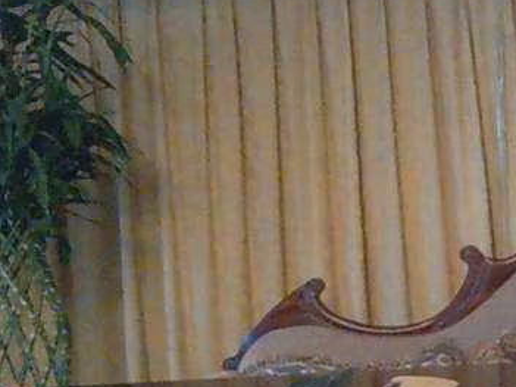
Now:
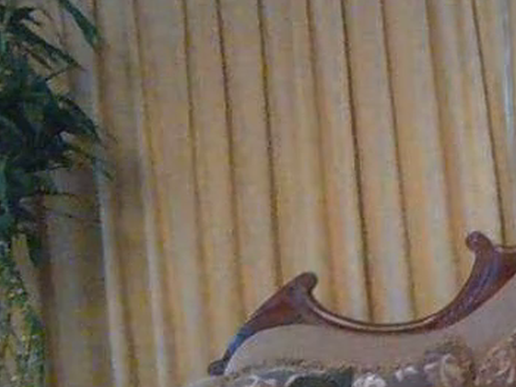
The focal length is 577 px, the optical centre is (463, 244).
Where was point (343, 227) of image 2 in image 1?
[346, 238]
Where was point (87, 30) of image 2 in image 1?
[118, 52]
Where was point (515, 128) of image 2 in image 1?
[506, 152]
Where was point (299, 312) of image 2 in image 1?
[308, 314]
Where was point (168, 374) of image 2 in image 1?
[179, 370]
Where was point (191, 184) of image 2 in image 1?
[206, 195]
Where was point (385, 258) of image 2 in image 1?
[385, 267]
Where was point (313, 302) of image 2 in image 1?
[321, 305]
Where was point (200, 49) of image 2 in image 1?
[218, 70]
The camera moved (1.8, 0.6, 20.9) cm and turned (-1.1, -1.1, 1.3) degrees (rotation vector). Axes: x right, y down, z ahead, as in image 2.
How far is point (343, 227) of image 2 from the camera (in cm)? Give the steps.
Match in image 1: (346, 238)
Lens distortion: small
Corrected for the turn = (346, 238) rotated by (1.1, 1.1, -1.3) degrees = (357, 229)
Disparity in x = 357 - 343 = 14 px
Pixels from centre = 357 - 463 = -106 px
Depth = (focal length * move right - pixels from centre * move ahead) / disparity = (577 * 1.8 - (-106) * 20.9) / 14 = (1038.6 - (-2215.4)) / 14 = 3254 / 14 = 232.4 cm
